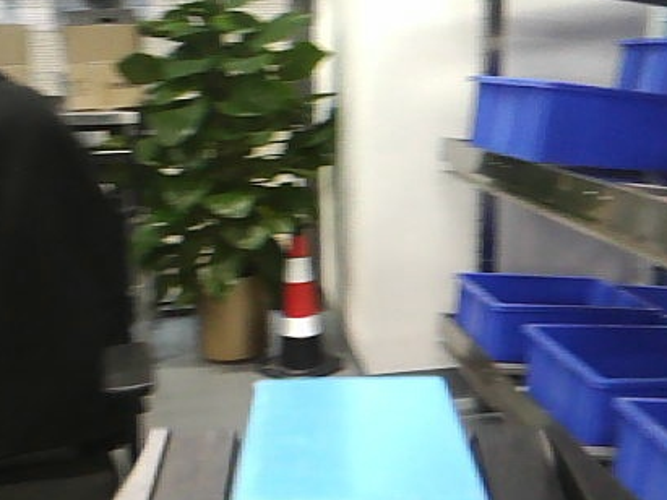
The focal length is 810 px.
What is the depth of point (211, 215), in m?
2.604
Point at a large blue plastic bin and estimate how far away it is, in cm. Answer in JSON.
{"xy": [602, 351], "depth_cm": 182.3}
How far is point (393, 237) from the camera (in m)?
2.334
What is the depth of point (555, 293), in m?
2.208
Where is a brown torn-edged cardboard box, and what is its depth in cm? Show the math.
Location: (98, 47)
Opposite edges: (102, 24), (104, 109)
Size in the image = sqrt((104 - 102)**2 + (109 - 24)**2) = 85 px
Actual size ~ 26.5 cm
Distance from the camera = focal length * actual size / size in the image = 810 * 26.5 / 85 = 252.5 cm
